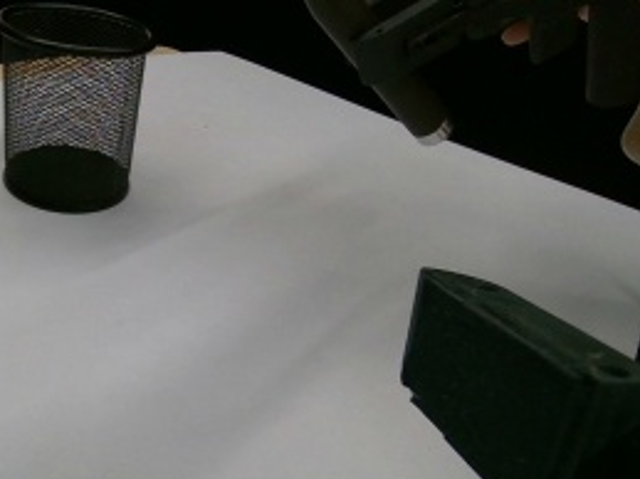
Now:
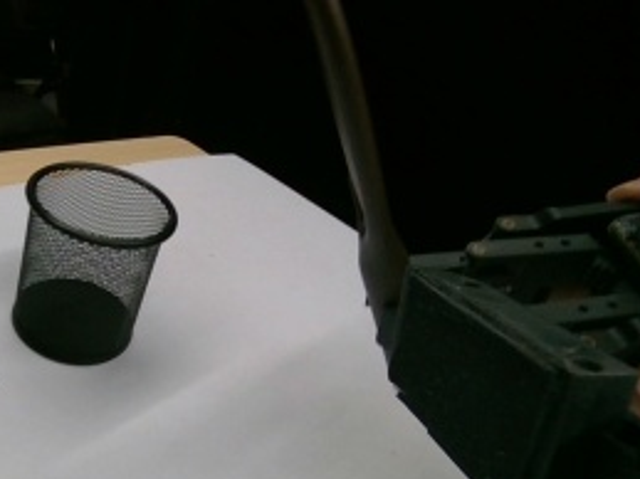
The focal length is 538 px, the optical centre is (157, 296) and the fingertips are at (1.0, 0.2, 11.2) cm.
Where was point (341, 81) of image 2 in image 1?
out of view
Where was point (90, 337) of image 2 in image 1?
[84, 188]
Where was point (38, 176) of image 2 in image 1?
[7, 11]
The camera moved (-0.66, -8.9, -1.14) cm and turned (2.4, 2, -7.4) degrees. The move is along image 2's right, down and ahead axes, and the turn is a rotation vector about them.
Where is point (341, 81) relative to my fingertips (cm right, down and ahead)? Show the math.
Match in image 1: out of view, so can't triangulate
Depth by eye ~ 14.5 cm
Right of the camera = (x - centre x) * depth / focal length = (341 - 157) * 14.5 / 538 = 5.0 cm
Down from the camera = (y - centre y) * depth / focal length = (81 - 296) * 14.5 / 538 = -5.8 cm
Offset = (right, down, depth) - fingertips = (5.0, -5.8, 14.5) - (1.0, 0.2, 11.2) = (4.0, -6.0, 3.3) cm
Would closing now pinch that exact spot? no
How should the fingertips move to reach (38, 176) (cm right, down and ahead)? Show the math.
Match in image 1: (7, 11)
Lens distortion: small
Corrected for the turn = (7, 11) rotated by (-2.4, -2, 7.4) degrees = (26, 19)
Disparity in y = 19 - 176 = -157 px
Pixels from centre = 19 - 296 = -277 px
Depth = (focal length * move down - pixels from centre * move ahead) / disparity = (538 * (-8.9) - (-277) * (-1.14)) / (-157) = (-4788.2 - 315.78) / (-157) = -5103.98 / (-157) = 32.5 cm
Right of the camera = (x - centre x) * depth / focal length = (38 - 157) * 32.5 / 538 = -7.2 cm
Down from the camera = (y - centre y) * depth / focal length = (176 - 296) * 32.5 / 538 = -7.2 cm
Offset = (right, down, depth) - fingertips = (-7.2, -7.2, 32.5) - (1.0, 0.2, 11.2) = (-8.2, -7.4, 21.3) cm
Would closing now pinch that exact spot? no
